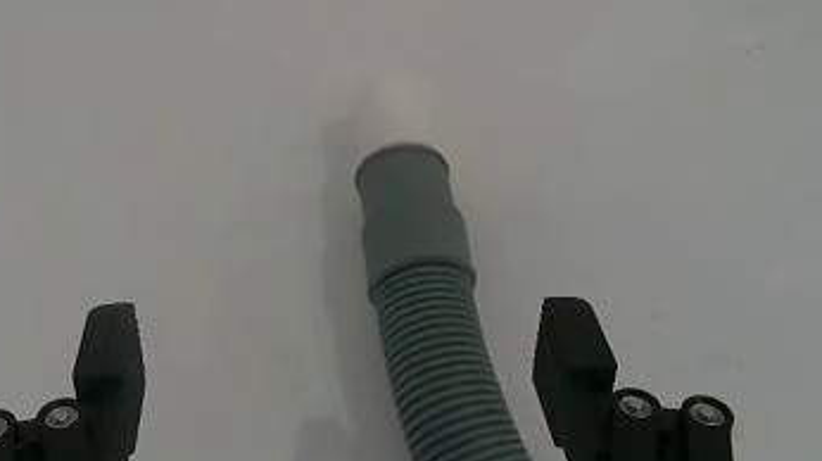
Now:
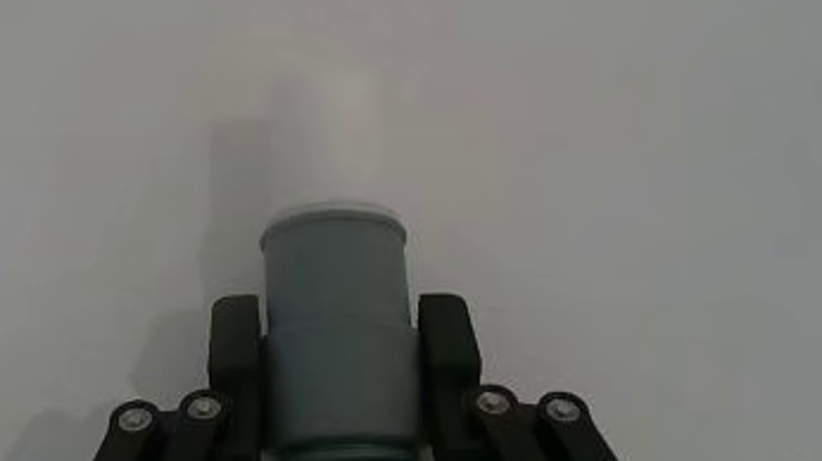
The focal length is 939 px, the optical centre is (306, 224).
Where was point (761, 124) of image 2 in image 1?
[621, 111]
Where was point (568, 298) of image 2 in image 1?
[492, 231]
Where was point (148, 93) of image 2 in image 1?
[204, 138]
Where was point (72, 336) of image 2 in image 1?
[162, 290]
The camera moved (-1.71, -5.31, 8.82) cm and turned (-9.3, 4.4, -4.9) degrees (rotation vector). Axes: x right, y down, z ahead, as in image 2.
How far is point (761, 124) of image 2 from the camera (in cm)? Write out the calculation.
Match in image 1: (621, 111)
Lens distortion: small
Corrected for the turn = (621, 111) rotated by (9.3, -4.4, 4.9) degrees = (566, -19)
Shift in x = 566 - 761 = -195 px
Pixels from centre = 566 - 306 = 260 px
Depth = (focal length * move right - pixels from centre * move ahead) / shift = (939 * (-1.71) - 260 * 8.82) / (-195) = (-1605.69 - 2293.2) / (-195) = -3898.89 / (-195) = 20.0 cm
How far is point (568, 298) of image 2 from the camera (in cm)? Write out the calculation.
Match in image 1: (492, 231)
Lens distortion: small
Corrected for the turn = (492, 231) rotated by (9.3, -4.4, 4.9) degrees = (425, 91)
Shift in y = 91 - 298 = -207 px
Pixels from centre = 91 - 224 = -133 px
Depth = (focal length * move down - pixels from centre * move ahead) / shift = (939 * (-5.31) - (-133) * 8.82) / (-207) = (-4986.09 - (-1173.06)) / (-207) = -3813.03 / (-207) = 18.4 cm
